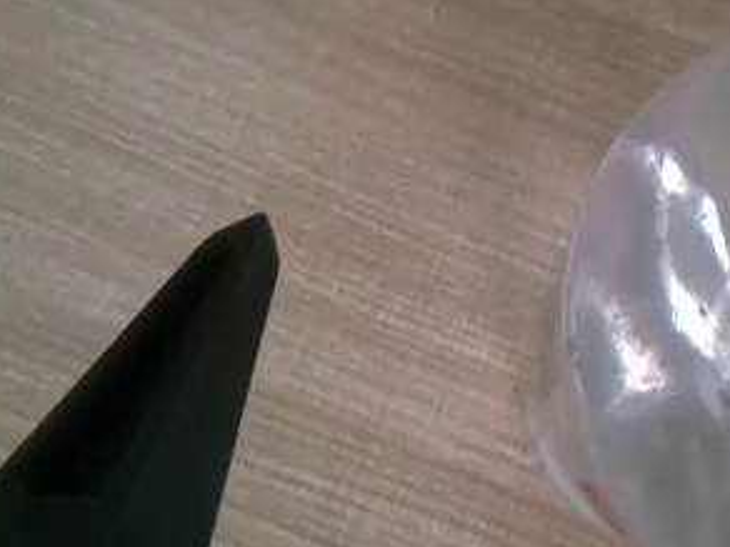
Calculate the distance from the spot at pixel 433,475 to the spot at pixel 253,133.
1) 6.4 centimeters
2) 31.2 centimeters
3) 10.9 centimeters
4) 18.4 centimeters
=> 3) 10.9 centimeters
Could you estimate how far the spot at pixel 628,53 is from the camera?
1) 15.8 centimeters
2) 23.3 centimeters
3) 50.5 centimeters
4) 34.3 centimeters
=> 2) 23.3 centimeters
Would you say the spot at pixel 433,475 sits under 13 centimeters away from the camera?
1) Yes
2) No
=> 2) No
